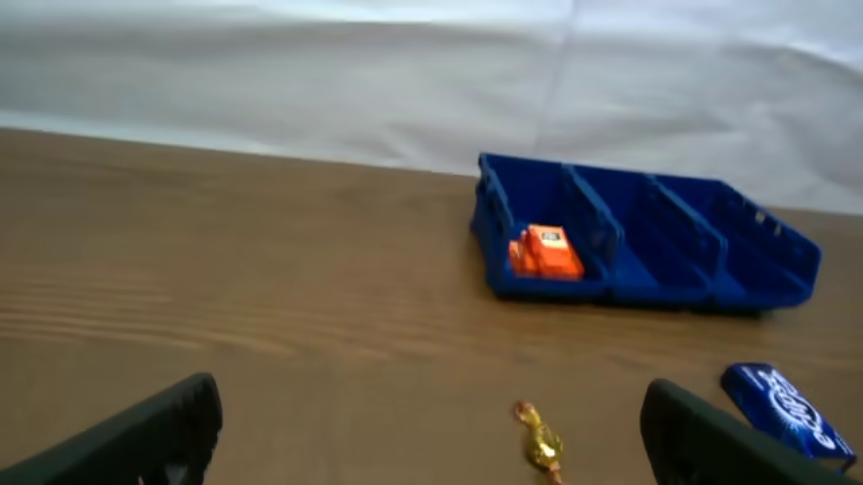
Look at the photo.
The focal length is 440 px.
How much lateral travel brings the tool tip in line with the orange candy?
Answer:
Probably 9.2cm right.
Advance the TCP 70cm along its approach direction: would it remain short of the orange candy?
Answer:
No
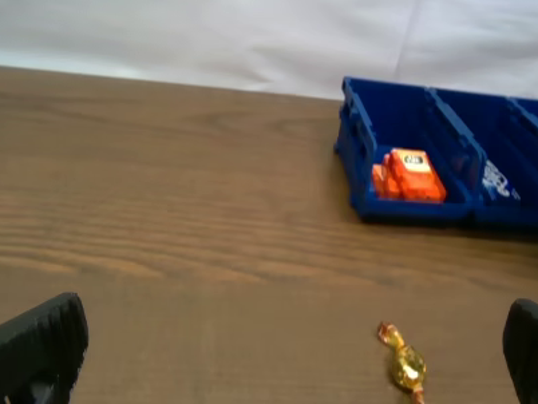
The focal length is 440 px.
How much lateral travel brings the tool tip in line with the orange candy?
Answer:
Probably 9.4cm right.
Advance the TCP 60cm along its approach direction: would it remain short of the orange candy?
Answer:
No
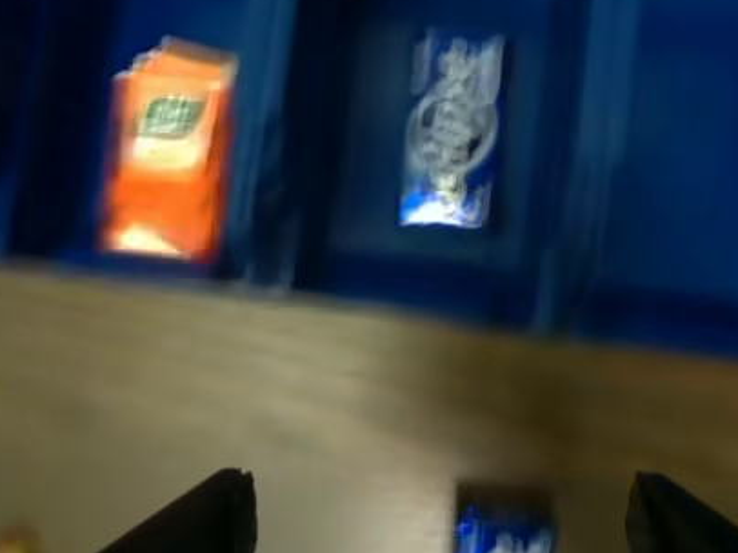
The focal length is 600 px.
How much lateral travel brings the tool tip in line with the orange candy seen at (164,148)?
Answer:
Probably 9.8cm left.
Advance the TCP 8cm along its approach direction: would it remain short of the blue-wrapped candy seen at (453,126)?
Answer:
Yes
